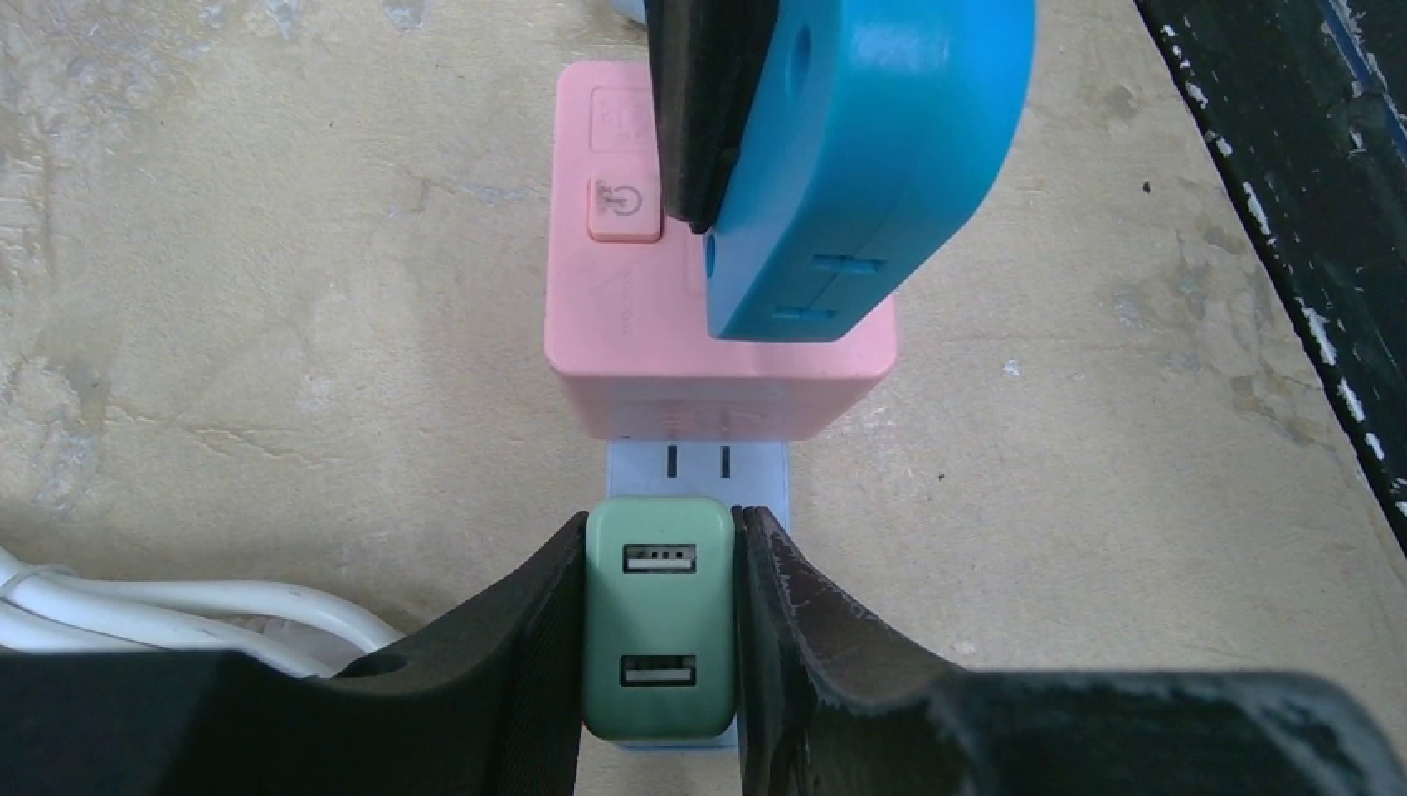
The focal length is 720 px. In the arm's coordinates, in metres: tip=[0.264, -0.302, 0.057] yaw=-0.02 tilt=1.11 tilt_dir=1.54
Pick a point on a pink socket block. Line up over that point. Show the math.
Pink socket block: pixel (661, 382)
Going straight down, the gripper lands at: (676, 521)
Offset right in the picture ~ -0.002 m
Offset up in the picture ~ 0.019 m
Picture right, in the arm's axes = (cos(yaw), sin(yaw)) = (cos(-0.02), sin(-0.02)) = (1.000, -0.020)
Picture up, in the arm's axes = (-sin(yaw), cos(yaw)) = (0.020, 1.000)
Move = offset right * picture right + offset up * picture up = -0.002 * (1.000, -0.020) + 0.019 * (0.020, 1.000) = (-0.002, 0.019) m
Target = tip + move = (0.264, -0.302) + (-0.002, 0.019) = (0.262, -0.283) m
Length of the move = sqrt((-0.002)**2 + 0.019**2) = 0.019 m
Lined up already (within 0.02 m)? 0.019 < 0.02, so yes
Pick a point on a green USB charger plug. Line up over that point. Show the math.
Green USB charger plug: pixel (657, 670)
Going straight down, the gripper lands at: (676, 521)
Offset right in the picture ~ -0.002 m
Offset up in the picture ~ -0.027 m
Picture right, in the arm's axes = (cos(yaw), sin(yaw)) = (cos(-0.02), sin(-0.02)) = (1.000, -0.020)
Picture up, in the arm's axes = (-sin(yaw), cos(yaw)) = (0.020, 1.000)
Move = offset right * picture right + offset up * picture up = -0.002 * (1.000, -0.020) + (-0.027) * (0.020, 1.000) = (-0.003, -0.027) m
Target = tip + move = (0.264, -0.302) + (-0.003, -0.027) = (0.261, -0.329) m
Length of the move = sqrt((-0.003)**2 + (-0.027)**2) = 0.027 m
Lined up already (within 0.02 m)? 0.027 >= 0.02, so no
